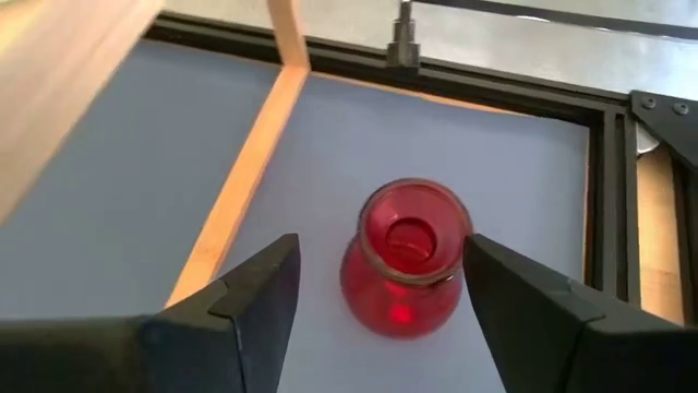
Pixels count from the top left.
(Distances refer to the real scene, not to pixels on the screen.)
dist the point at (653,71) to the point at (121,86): 69.5 in
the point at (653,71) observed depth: 53.4 in
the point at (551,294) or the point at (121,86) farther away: The point at (121,86)
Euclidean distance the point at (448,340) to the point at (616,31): 70.4 in
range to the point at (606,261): 8.3 in
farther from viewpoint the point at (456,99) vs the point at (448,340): The point at (456,99)
